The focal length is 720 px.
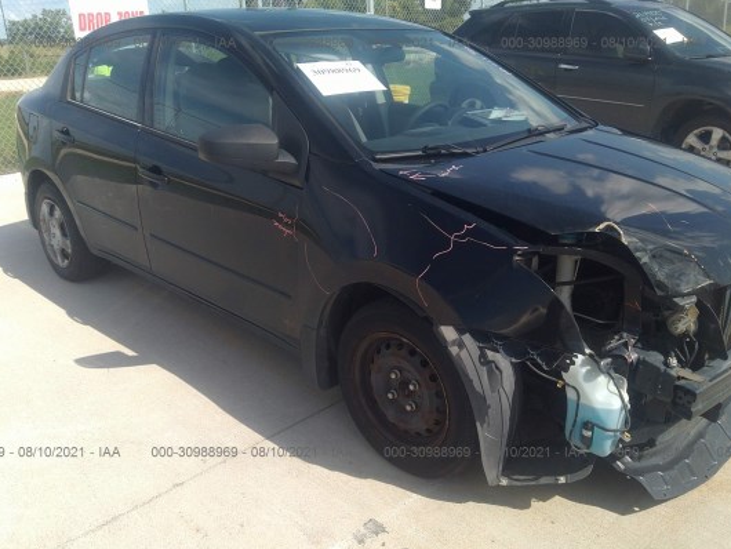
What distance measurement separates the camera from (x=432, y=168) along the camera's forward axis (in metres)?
2.82

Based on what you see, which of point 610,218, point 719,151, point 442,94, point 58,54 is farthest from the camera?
point 58,54

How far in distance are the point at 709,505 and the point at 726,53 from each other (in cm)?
623

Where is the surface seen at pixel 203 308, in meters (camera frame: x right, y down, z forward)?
(-0.84, 0.17, 3.74)

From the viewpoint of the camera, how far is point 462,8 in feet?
54.1

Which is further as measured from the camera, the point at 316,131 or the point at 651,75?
the point at 651,75

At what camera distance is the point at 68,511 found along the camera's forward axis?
2810 millimetres

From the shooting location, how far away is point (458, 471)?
2.76 meters

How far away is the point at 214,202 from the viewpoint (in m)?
3.35

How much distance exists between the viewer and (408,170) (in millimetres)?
2795

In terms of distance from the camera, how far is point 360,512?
9.00 feet

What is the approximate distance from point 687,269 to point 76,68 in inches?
152

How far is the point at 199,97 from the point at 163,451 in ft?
5.50

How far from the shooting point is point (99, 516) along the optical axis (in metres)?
2.77

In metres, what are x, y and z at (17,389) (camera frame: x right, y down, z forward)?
(-1.77, 0.58, 3.67)

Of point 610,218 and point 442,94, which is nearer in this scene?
point 610,218

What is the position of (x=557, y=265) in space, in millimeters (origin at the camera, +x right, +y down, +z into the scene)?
(675, -31, 2521)

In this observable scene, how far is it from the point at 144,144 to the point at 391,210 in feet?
5.60

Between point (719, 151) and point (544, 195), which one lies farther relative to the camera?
point (719, 151)

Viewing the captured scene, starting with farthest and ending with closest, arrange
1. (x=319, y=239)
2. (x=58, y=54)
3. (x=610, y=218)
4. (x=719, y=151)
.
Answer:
(x=58, y=54) → (x=719, y=151) → (x=319, y=239) → (x=610, y=218)

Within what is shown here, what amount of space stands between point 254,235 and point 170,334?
1.29 m

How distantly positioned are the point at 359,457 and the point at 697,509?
1339 millimetres

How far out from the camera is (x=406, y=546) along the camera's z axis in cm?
256
